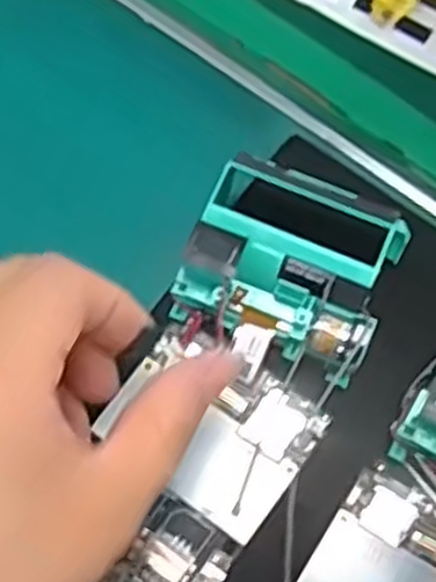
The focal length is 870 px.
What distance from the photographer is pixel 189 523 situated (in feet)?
0.955

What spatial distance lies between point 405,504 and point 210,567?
2.75 inches

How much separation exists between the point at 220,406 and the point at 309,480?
1.57 inches

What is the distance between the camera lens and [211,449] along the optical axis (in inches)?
11.74

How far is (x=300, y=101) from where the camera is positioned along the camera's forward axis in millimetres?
338

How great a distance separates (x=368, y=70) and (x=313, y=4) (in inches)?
1.38

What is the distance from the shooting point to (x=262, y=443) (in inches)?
11.76

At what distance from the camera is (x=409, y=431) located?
288mm

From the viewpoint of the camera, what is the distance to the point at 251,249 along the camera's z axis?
0.288 m

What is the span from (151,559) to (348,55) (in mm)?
203

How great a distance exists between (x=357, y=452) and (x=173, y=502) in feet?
0.217

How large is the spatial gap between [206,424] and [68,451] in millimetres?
97

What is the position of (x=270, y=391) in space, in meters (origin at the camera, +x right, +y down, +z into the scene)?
(0.019, 0.036, 0.303)

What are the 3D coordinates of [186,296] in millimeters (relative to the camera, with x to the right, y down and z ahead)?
(-11, 2, 304)

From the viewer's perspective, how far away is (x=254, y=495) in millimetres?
294

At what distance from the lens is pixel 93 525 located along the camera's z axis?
21.4 centimetres

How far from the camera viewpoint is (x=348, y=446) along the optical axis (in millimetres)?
300

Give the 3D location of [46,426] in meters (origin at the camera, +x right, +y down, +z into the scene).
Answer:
(-0.041, 0.032, 0.205)
